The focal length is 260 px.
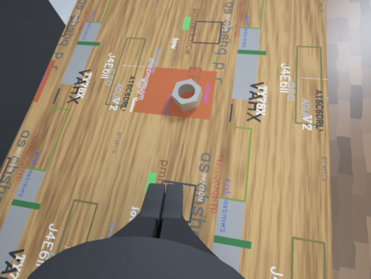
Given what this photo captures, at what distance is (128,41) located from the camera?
12.03 inches

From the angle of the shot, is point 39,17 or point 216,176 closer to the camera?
point 216,176

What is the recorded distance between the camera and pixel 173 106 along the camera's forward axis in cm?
26.4

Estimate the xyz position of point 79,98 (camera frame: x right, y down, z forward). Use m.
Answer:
(-0.115, -0.045, 0.283)

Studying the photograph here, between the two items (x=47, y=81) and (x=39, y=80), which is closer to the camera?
(x=47, y=81)

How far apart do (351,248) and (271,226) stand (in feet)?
0.194

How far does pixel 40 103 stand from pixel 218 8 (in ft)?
0.750

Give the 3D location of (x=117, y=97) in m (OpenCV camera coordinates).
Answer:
(-0.071, -0.044, 0.277)

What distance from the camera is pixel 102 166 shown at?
0.814 ft

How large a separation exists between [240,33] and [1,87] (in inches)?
23.73

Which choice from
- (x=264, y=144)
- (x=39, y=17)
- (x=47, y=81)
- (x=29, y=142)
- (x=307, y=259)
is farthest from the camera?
(x=39, y=17)

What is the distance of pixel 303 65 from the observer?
264 mm

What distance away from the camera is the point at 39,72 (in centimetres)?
73.6

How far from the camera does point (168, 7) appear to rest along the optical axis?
1.046ft

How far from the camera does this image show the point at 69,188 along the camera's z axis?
24.4 cm

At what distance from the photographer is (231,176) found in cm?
23.0

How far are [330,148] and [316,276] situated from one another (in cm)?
10.4
